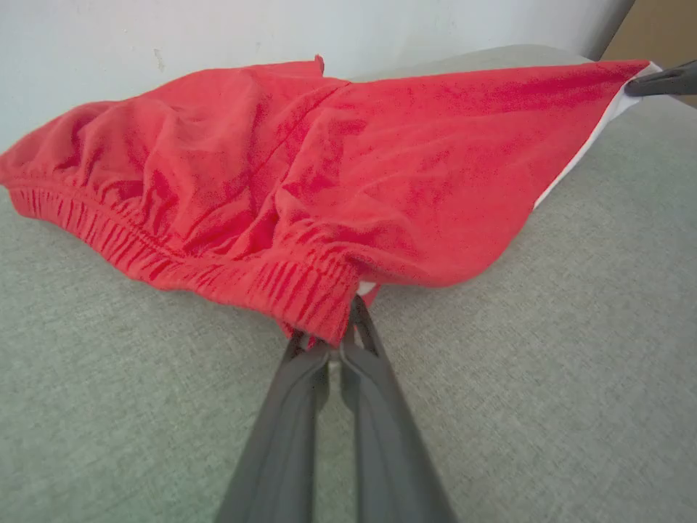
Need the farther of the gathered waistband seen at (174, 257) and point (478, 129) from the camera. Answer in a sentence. Comparing point (478, 129) and the gathered waistband seen at (174, 257), the more distant object is point (478, 129).
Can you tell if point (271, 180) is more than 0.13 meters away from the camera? yep
